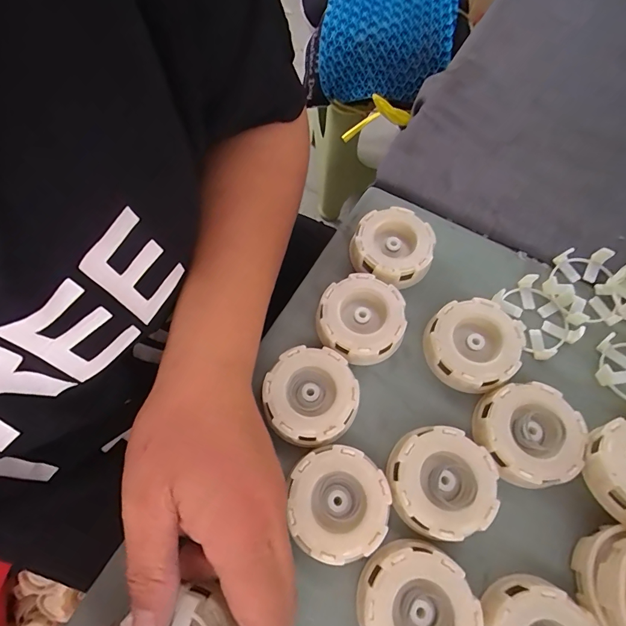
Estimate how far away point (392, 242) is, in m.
0.29
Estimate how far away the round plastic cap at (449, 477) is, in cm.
23.4
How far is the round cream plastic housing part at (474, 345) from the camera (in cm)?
26.5
